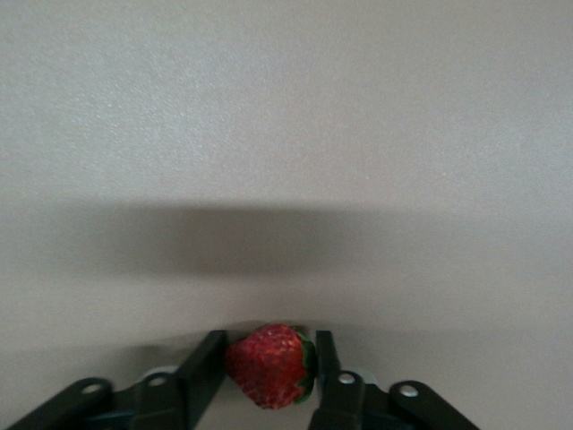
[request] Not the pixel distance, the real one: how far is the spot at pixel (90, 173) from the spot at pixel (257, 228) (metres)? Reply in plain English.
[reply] Taking depth into account, the spot at pixel (90, 173) and the spot at pixel (257, 228) are 0.069 metres apart.
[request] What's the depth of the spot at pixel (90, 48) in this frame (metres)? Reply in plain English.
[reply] The distance between the lens and the spot at pixel (90, 48) is 0.130 metres.
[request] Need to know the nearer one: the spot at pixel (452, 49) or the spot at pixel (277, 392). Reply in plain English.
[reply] The spot at pixel (452, 49) and the spot at pixel (277, 392) differ in depth, and the closer of them is the spot at pixel (277, 392).
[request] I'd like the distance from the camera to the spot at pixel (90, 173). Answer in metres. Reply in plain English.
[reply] The spot at pixel (90, 173) lies at roughly 0.135 metres from the camera.
